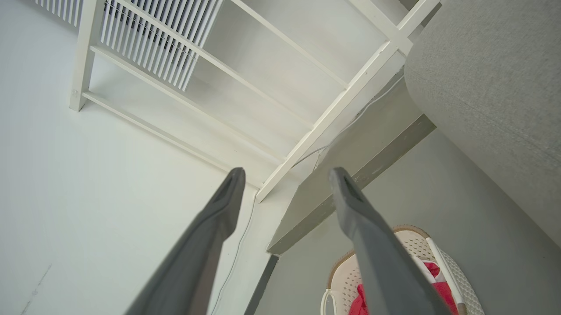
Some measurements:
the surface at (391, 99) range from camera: 81.1 cm.
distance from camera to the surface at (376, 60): 68.9 cm.
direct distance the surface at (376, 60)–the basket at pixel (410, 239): 54.5 cm.
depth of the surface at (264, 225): 105.8 cm.
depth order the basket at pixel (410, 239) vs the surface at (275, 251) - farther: The surface at (275, 251).
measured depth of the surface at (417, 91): 38.2 cm.
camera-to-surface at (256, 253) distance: 103.2 cm.
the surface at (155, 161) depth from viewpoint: 90.0 cm.
